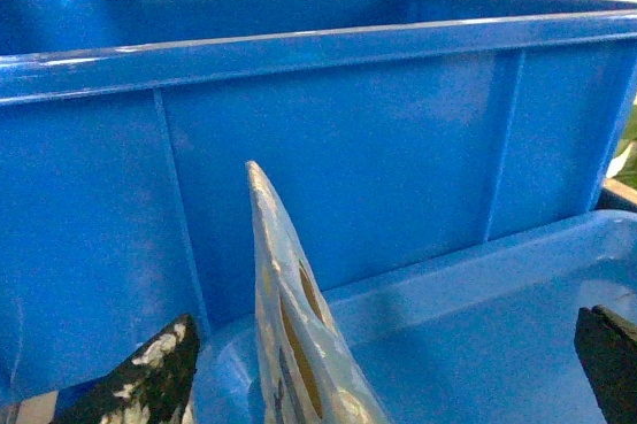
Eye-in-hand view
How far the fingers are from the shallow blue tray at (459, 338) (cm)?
20.4 cm.

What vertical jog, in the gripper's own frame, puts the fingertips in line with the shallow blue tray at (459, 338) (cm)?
Down by 13.9 cm.

